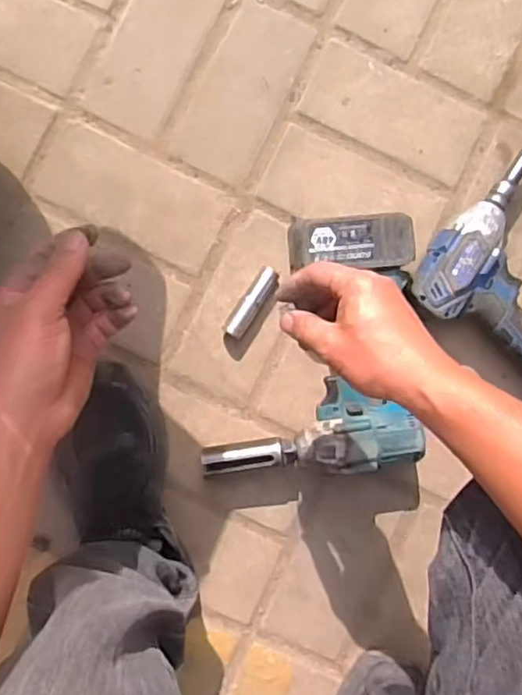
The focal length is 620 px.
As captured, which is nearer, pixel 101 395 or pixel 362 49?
pixel 101 395

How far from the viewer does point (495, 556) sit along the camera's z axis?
0.403m

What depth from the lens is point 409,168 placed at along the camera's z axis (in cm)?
64.0

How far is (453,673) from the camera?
414mm

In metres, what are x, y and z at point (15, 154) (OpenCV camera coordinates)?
(-0.244, -0.192, 0.603)

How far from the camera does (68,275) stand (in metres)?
0.370

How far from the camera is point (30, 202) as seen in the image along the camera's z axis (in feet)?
1.990

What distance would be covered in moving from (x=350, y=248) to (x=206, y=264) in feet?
0.494

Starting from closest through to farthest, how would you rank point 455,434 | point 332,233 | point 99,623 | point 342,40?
point 99,623 < point 455,434 < point 332,233 < point 342,40

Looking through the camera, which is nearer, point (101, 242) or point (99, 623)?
point (99, 623)

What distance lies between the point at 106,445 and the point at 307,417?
20.3 cm

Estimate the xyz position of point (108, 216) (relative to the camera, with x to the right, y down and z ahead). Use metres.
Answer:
(-0.154, -0.133, 0.616)

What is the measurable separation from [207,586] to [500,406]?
400mm

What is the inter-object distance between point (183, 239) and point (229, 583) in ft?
1.156

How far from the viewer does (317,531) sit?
66.0cm

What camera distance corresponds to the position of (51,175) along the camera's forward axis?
23.95 inches

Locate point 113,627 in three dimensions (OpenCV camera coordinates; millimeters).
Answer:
(-78, 147, 339)

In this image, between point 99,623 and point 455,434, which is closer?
point 99,623

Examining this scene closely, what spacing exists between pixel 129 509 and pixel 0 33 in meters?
0.476

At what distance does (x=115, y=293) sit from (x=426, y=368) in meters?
0.206

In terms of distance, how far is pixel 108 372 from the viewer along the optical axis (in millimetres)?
570

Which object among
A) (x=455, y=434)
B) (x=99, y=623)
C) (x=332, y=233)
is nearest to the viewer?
(x=99, y=623)

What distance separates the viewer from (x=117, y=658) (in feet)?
1.096
